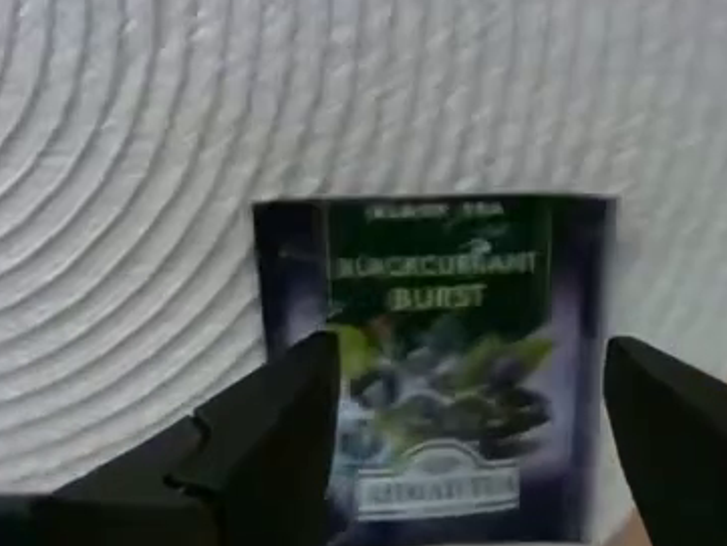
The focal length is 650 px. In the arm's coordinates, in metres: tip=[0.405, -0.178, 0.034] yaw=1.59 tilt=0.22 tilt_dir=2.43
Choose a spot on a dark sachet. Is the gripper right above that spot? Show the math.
Dark sachet: pixel (433, 371)
Where the gripper would land: (467, 338)
Offset right in the image ≈ -0.007 m
Offset up in the image ≈ -0.007 m
Image right, in the arm's axes = (cos(yaw), sin(yaw)) = (cos(1.59), sin(1.59)) = (-0.019, 1.000)
Image up, in the arm's axes = (-sin(yaw), cos(yaw)) = (-1.000, -0.019)
Move = offset right · image right + offset up · image up = -0.007 · (-0.019, 1.000) + (-0.007) · (-1.000, -0.019) = (0.007, -0.007) m
Target = tip + move = (0.405, -0.178) + (0.007, -0.007) = (0.412, -0.185) m
Distance to move = √(0.007² + (-0.007)²) = 0.010 m
Lined up (within 0.02 m)? 0.010 < 0.02, so yes
